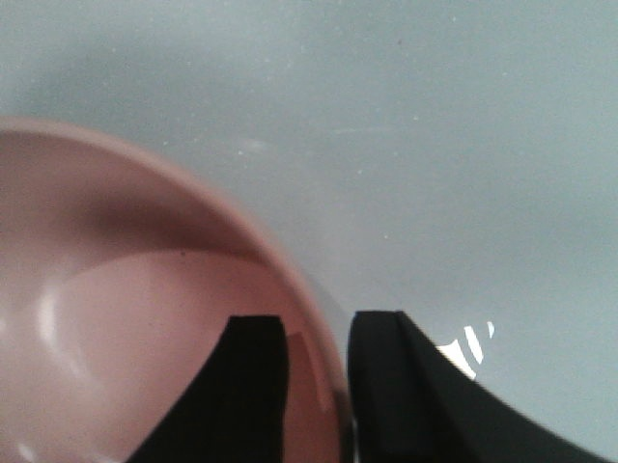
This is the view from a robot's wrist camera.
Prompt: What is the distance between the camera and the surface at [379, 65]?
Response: 14.5 cm

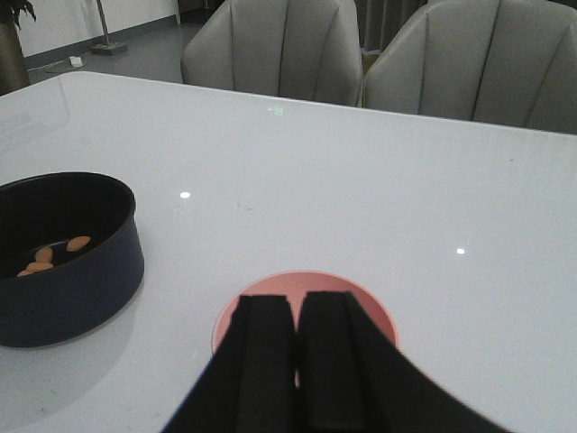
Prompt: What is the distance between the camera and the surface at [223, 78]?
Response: 120.3 cm

